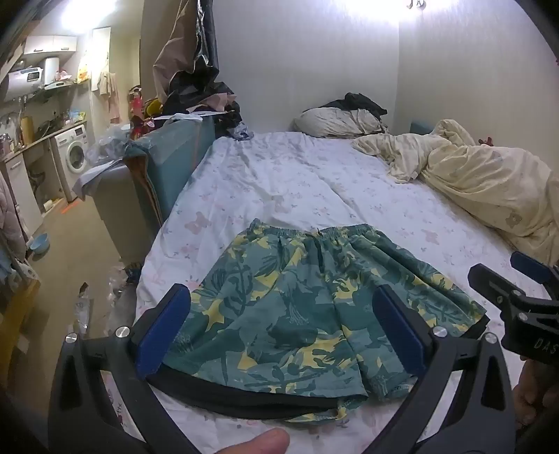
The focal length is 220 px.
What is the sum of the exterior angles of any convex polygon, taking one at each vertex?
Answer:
The exterior angles of any convex polygon sum to 360 degrees.
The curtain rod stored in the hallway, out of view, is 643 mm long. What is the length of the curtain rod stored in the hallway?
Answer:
643 mm
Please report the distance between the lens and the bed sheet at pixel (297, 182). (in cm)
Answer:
73 centimetres.
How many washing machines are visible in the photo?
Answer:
One
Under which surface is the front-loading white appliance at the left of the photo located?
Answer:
Under the countertop
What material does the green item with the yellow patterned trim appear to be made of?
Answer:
Fabric
